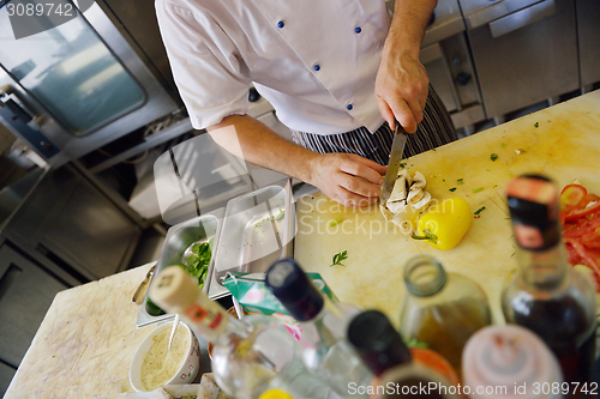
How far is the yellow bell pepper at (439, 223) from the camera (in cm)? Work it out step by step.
Edges: (458, 197), (435, 248)
Real span ≈ 11.8 cm
Apparent span = √((458 - 435)² + (248 - 197)²) = 56 px
Focal length ≈ 370 px
Distance = focal length · real span / apparent span = 370 · 11.8 / 56 = 78.0 cm
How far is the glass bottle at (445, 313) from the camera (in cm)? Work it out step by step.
Edges: (403, 269), (491, 323)
Real span ≈ 10.9 cm
Apparent span = √((491 - 403)² + (323 - 269)²) = 103 px
Distance = focal length · real span / apparent span = 370 · 10.9 / 103 = 39.2 cm
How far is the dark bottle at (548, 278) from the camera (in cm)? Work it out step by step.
Edges: (521, 175), (584, 381)
Real span ≈ 19.5 cm
Apparent span = √((584 - 521)² + (381 - 175)²) = 215 px
Distance = focal length · real span / apparent span = 370 · 19.5 / 215 = 33.6 cm
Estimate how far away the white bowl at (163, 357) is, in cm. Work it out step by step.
Edges: (129, 366), (199, 366)
Real span ≈ 15.5 cm
Apparent span = 199 - 129 = 70 px
Distance = focal length · real span / apparent span = 370 · 15.5 / 70 = 81.9 cm
